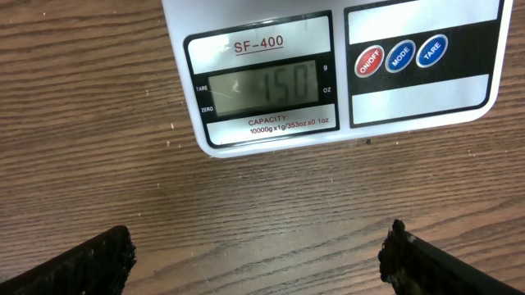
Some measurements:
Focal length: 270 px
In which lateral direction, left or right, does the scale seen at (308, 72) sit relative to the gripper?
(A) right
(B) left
A
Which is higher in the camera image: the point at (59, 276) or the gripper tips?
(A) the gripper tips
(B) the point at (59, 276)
A
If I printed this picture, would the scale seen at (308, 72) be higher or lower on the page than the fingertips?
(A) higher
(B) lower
A
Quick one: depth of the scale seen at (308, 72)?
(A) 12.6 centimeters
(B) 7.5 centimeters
A
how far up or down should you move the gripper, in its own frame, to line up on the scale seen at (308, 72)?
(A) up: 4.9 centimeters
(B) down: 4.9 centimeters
A
